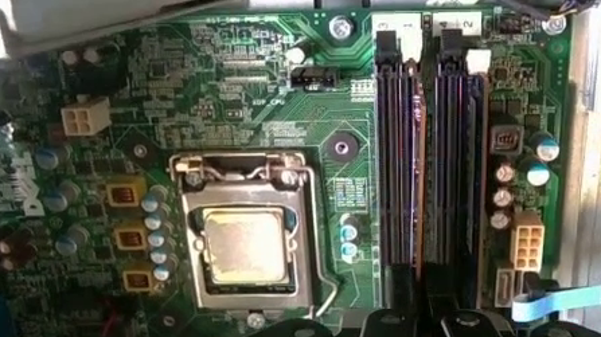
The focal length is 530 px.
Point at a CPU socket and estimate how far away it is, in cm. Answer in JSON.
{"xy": [249, 208], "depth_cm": 19.8}
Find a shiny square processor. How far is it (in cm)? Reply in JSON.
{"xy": [246, 243], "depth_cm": 20.1}
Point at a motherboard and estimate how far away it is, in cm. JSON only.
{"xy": [202, 179], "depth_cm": 19.8}
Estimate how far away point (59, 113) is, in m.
0.19
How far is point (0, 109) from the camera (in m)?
0.19
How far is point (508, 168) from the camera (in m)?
0.18
